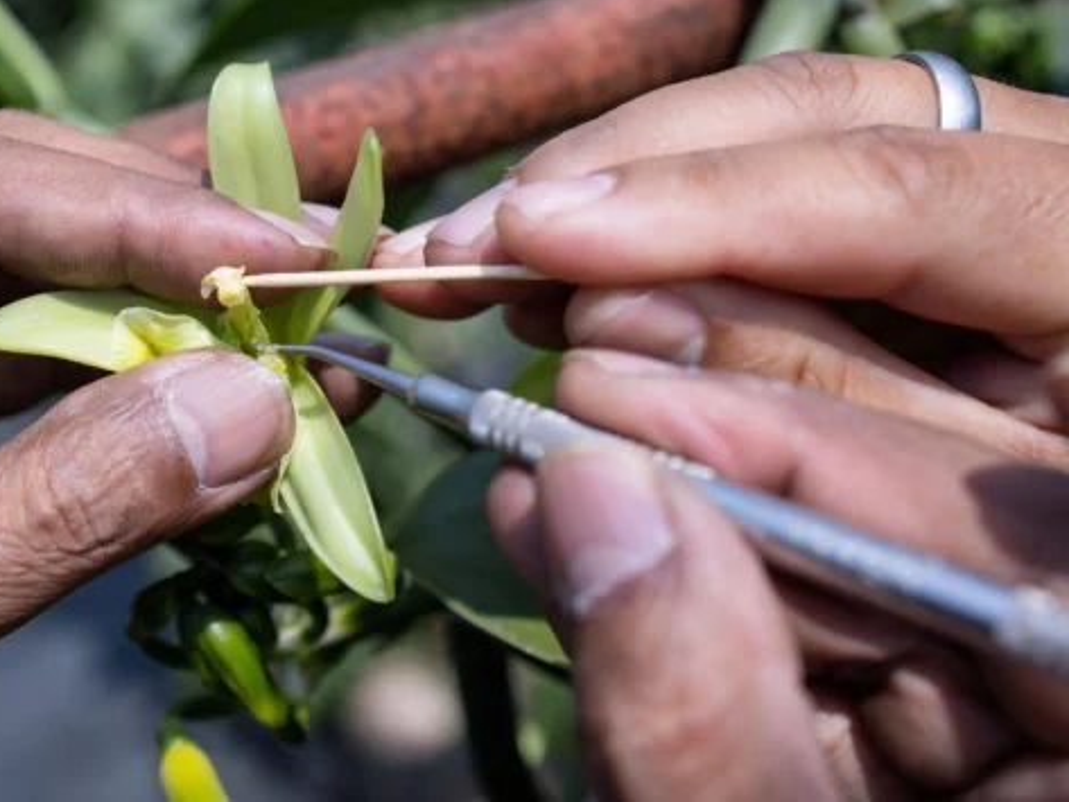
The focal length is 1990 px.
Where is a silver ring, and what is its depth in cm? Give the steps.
Pixel: (950, 91)
Opposite edges: (925, 53), (977, 129)
Size in the image = sqrt((977 - 925)^2 + (129 - 53)^2) = 92 px
Physical size ≈ 1.2 cm
Distance = focal length * physical size / size in the image = 1990 * 1.2 / 92 = 26.0 cm
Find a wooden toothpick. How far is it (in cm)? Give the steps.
Pixel: (389, 276)
Opposite edges: (245, 281), (545, 276)
Size in the image = sqrt((545 - 245)^2 + (281 - 276)^2) = 300 px
Physical size ≈ 3.8 cm
Distance = focal length * physical size / size in the image = 1990 * 3.8 / 300 = 25.2 cm
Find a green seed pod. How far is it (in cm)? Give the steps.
Pixel: (231, 663)
Opposite edges: (186, 608), (288, 724)
Size in the image = sqrt((288 - 186)^2 + (724 - 608)^2) = 154 px
Physical size ≈ 2.0 cm
Distance = focal length * physical size / size in the image = 1990 * 2.0 / 154 = 25.8 cm
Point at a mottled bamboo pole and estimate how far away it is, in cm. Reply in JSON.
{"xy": [500, 71], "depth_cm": 30.0}
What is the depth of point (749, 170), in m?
0.230
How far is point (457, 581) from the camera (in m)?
0.271
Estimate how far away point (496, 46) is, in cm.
30.1
